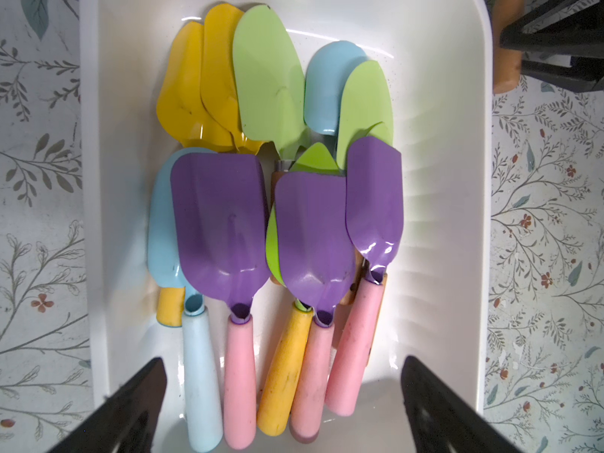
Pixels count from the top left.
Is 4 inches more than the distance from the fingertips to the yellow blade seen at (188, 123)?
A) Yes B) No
B
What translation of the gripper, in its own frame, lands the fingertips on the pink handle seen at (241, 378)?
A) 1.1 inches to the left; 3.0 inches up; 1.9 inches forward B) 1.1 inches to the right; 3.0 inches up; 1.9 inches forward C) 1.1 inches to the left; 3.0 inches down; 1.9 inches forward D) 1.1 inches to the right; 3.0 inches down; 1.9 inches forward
C
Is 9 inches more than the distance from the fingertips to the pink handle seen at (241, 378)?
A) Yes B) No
A
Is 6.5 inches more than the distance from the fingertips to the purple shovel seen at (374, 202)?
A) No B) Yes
B
